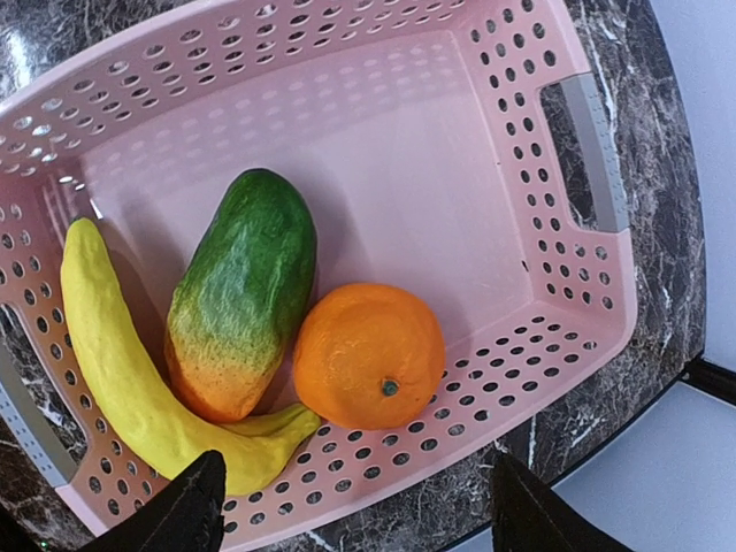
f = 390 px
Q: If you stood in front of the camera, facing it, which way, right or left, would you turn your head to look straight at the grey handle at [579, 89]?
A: Left.
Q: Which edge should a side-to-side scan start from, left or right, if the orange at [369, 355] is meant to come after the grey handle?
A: Right.
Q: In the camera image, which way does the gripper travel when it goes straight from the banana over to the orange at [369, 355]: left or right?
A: Right.
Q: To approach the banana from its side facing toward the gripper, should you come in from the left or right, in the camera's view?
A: Right.
